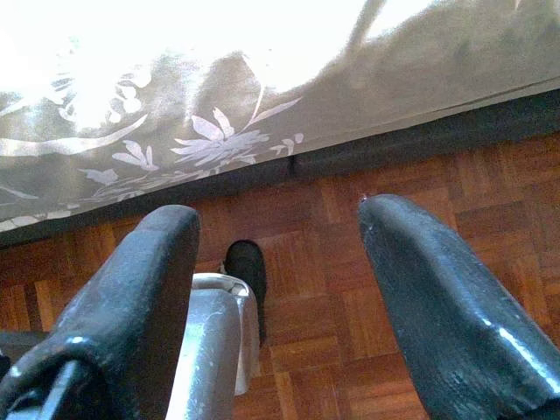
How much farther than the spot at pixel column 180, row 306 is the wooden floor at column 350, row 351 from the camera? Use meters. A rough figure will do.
0.60 m

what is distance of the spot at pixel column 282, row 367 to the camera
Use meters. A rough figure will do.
0.69 m

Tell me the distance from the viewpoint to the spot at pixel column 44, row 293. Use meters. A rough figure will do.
0.72 m

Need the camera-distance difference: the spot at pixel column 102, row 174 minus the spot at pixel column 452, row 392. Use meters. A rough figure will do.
0.24 m

